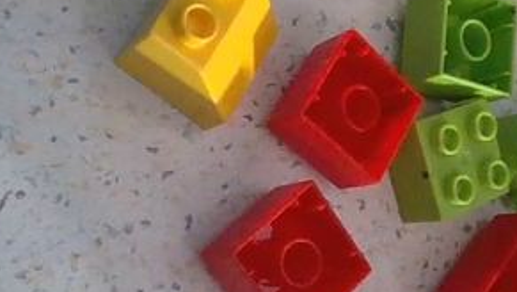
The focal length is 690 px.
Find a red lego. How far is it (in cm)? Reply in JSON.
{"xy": [345, 113], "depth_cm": 19.1}
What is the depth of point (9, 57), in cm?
16.9
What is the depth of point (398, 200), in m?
0.23
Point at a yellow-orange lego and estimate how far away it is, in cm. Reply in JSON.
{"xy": [199, 48], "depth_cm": 16.3}
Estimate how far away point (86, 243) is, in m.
0.18
